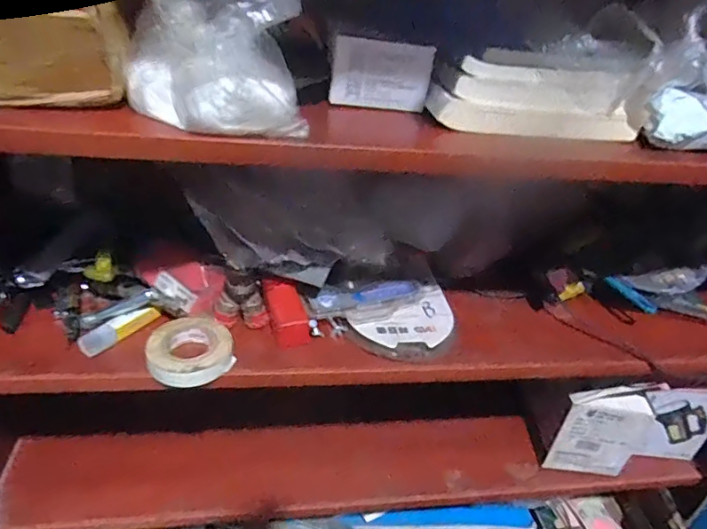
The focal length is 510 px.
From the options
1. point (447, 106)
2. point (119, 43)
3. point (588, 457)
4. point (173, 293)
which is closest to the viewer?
point (119, 43)

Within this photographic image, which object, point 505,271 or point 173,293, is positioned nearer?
point 173,293

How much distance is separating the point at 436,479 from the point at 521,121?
500 mm

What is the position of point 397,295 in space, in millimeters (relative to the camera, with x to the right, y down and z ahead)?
(53, 37, 607)

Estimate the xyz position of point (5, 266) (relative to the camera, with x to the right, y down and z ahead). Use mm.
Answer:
(-389, 2, 566)

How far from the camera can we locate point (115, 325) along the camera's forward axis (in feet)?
1.732

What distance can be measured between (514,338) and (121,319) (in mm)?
440

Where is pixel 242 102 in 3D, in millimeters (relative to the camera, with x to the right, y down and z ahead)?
(-79, -116, 363)

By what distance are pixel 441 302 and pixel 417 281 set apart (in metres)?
0.040

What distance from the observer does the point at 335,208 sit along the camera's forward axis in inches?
22.69

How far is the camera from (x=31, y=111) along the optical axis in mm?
380

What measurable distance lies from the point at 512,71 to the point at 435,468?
0.537 metres

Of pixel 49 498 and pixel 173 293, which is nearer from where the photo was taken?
pixel 173 293

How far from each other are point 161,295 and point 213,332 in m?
0.076

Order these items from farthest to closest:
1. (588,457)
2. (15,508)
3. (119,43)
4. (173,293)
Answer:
1. (588,457)
2. (15,508)
3. (173,293)
4. (119,43)

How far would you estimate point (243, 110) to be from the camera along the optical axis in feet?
1.198

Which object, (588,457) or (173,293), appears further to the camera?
(588,457)

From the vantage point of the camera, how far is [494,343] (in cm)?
58.3

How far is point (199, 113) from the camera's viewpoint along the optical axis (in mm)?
367

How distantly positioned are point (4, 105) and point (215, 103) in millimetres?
160

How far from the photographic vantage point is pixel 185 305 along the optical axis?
539 millimetres

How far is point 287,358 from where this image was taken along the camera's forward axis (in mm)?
531

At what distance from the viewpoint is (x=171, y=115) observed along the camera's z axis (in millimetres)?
382
